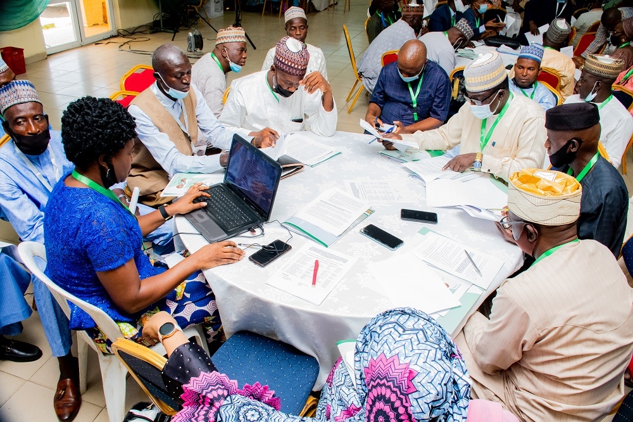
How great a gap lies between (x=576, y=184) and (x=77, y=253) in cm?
187

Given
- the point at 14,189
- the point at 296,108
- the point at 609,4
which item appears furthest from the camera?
the point at 609,4

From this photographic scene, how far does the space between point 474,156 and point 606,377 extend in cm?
140

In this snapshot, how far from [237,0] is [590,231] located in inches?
339

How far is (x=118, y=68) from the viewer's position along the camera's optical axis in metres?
6.64

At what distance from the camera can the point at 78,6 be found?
7.31 m

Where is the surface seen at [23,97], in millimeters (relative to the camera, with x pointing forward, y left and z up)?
(2203, 1538, 592)

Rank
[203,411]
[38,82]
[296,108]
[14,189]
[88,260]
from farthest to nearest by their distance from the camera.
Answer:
1. [38,82]
2. [296,108]
3. [14,189]
4. [88,260]
5. [203,411]

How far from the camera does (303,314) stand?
1568mm

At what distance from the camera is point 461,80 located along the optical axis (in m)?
4.40

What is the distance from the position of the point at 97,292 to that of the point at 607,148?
3.59 m

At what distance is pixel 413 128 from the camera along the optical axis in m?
3.55

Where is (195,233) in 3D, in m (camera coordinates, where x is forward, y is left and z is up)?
(1.93, 0.55, -0.10)

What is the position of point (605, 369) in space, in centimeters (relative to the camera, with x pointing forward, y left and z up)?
(138, -95, -52)

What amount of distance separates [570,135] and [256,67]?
6.00 meters

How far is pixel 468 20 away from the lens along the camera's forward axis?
6.18 meters

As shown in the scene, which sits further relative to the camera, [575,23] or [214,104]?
[575,23]

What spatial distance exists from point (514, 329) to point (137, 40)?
8.71 metres

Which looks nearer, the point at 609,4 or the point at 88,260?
the point at 88,260

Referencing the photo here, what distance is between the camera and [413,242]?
6.28 feet

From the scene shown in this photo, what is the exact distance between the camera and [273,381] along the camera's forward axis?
5.30 feet

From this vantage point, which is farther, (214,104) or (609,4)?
(609,4)

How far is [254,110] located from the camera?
10.3ft
